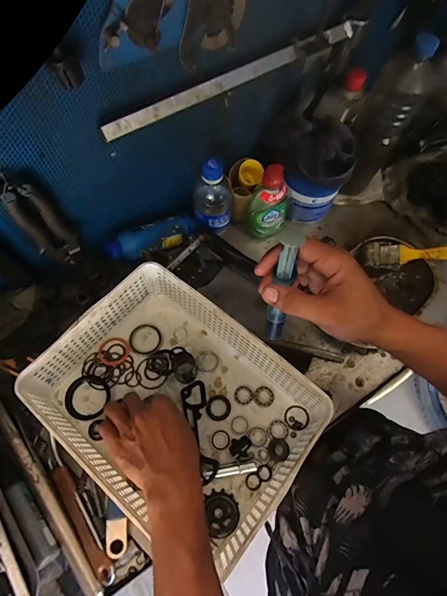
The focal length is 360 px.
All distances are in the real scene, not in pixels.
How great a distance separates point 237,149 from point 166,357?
34.4 cm

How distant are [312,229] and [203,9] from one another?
1.296 ft

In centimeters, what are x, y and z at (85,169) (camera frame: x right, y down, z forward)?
(-17.3, -16.3, 45.0)

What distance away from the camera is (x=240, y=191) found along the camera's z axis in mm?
605

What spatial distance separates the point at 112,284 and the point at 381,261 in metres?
0.463

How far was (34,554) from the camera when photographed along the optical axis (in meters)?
0.427

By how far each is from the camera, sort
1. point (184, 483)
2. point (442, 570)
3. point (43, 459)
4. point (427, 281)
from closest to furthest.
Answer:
point (442, 570) < point (184, 483) < point (43, 459) < point (427, 281)

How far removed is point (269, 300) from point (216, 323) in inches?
7.77

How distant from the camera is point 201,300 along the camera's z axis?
19.69 inches

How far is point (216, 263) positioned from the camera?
0.630 metres

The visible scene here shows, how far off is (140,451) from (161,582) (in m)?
0.116

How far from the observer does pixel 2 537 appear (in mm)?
382

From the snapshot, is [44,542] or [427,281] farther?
[427,281]

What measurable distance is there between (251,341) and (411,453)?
22.1 cm

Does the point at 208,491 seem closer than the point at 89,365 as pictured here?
Yes

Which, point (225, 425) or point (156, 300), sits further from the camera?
point (156, 300)

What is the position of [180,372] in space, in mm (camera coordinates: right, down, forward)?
(-63, 110, 526)

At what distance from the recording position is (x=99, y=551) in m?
0.440

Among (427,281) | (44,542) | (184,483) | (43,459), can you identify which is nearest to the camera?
(184,483)

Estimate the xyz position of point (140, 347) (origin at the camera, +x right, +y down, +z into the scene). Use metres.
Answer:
(-0.126, 0.075, 0.542)

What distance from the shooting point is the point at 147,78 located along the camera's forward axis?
393 mm

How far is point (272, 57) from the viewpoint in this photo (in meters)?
0.456

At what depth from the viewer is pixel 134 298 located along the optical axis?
542 mm
